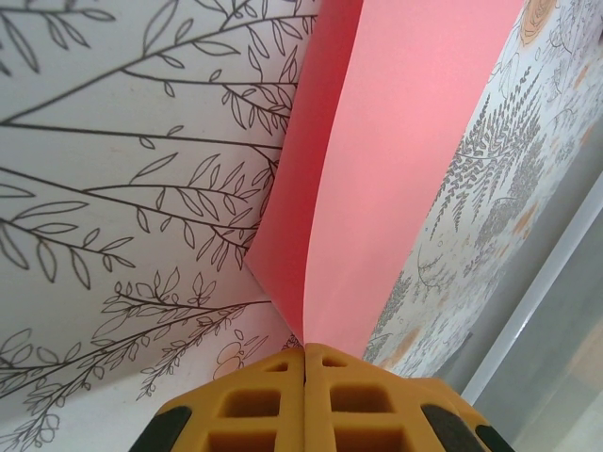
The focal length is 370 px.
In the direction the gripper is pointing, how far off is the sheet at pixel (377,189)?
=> 0.044 m
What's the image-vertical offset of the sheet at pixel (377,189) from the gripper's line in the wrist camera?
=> Up 0.031 m
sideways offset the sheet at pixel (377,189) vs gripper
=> Right 0.023 m
